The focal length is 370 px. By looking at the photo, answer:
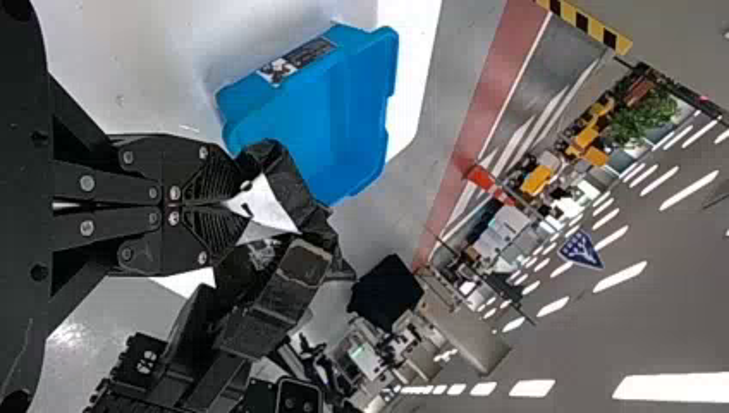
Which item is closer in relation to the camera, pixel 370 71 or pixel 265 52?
pixel 265 52

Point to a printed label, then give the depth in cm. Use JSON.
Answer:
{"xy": [296, 61], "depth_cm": 41.0}

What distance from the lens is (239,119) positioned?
0.36 metres

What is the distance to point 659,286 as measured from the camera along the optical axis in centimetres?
433.6

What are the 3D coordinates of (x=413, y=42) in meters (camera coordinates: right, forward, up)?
(0.079, 0.604, 0.266)

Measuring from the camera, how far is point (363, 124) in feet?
1.95

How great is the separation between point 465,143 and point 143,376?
13.654 feet

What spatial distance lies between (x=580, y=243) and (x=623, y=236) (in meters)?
2.78

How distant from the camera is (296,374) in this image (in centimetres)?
270.5

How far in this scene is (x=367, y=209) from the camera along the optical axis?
3.46 metres

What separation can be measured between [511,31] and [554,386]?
4098mm

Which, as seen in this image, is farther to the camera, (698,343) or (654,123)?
(654,123)

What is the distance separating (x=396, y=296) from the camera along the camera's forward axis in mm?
4996

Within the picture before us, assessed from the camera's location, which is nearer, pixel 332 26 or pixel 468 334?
pixel 332 26

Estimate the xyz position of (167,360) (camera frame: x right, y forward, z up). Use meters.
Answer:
(-0.131, 0.245, -0.103)

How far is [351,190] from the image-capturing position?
0.67 meters

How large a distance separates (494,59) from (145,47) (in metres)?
3.17

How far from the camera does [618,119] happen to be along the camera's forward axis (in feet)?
28.57
